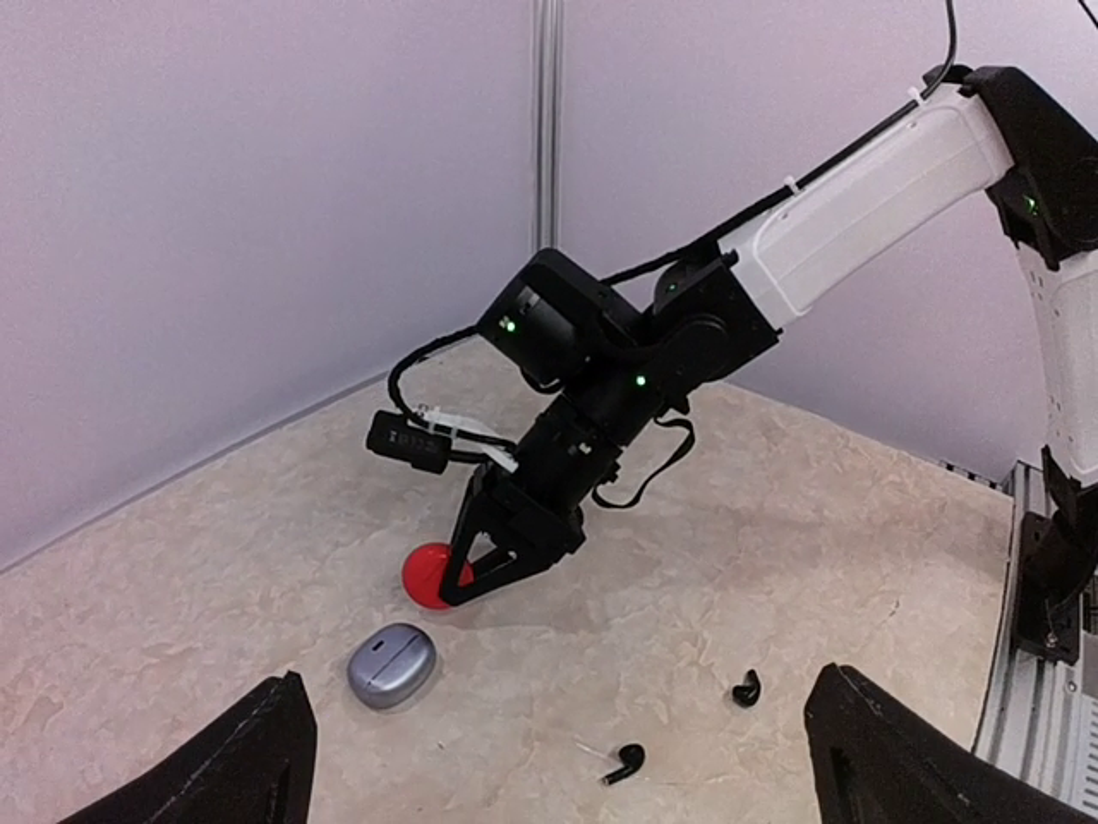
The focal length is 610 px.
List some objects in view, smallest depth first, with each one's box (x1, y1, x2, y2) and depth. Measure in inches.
small black plastic part: [600, 743, 645, 786], 12.6 in
small black plastic part: [731, 670, 762, 709], 13.9 in
small black plastic part: [365, 410, 451, 474], 14.5 in

